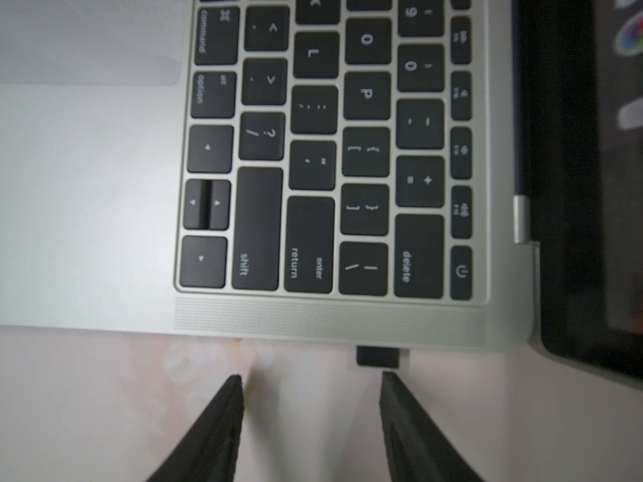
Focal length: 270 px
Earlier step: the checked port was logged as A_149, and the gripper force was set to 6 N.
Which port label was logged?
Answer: A_149
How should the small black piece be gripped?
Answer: Close the fingers gently on its sides and pull straight out, without twisting, if it is plugged in.
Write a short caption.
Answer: A gripper reaches toward a small black piece sticking out from the side of a silver laptop.
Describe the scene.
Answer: An open silver laptop with black keys sits on a pale surface, seen from above and turned sideways. A small black piece sticks out from its edge, and two dark gripper fingers point toward it from the bottom of the view.
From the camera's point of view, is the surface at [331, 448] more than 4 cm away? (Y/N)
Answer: Y
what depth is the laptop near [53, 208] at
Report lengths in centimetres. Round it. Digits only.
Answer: 10
